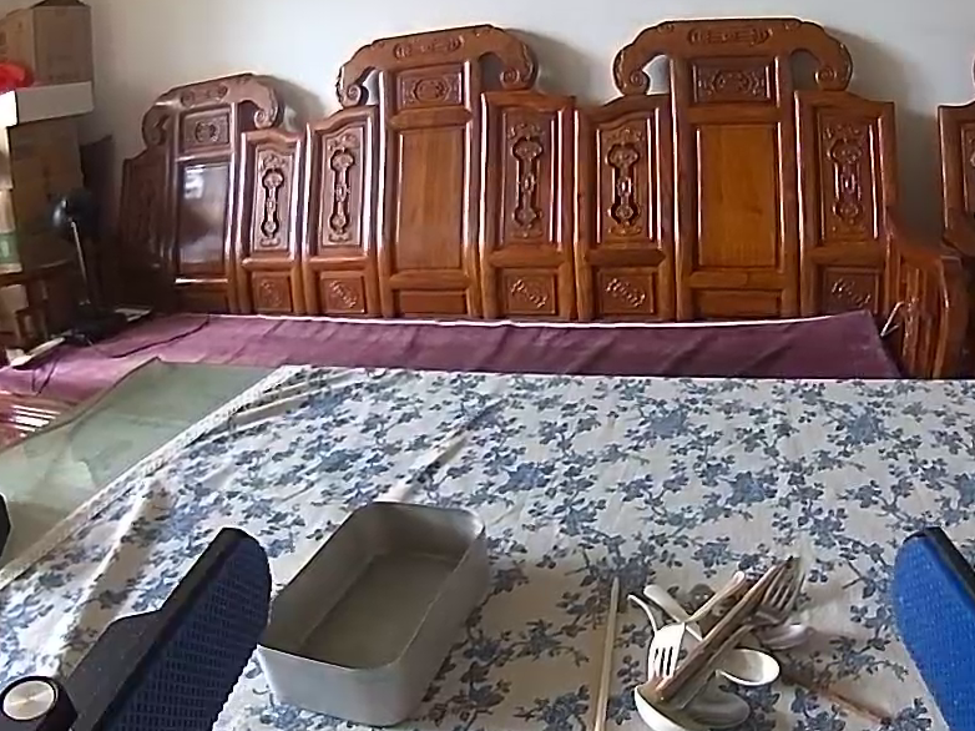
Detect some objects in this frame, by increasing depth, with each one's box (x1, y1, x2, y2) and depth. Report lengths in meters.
- wooden chopstick: [640, 566, 779, 709], 0.492 m
- gray rectangular tray: [259, 501, 491, 726], 0.555 m
- wooden sofa: [116, 19, 966, 377], 1.613 m

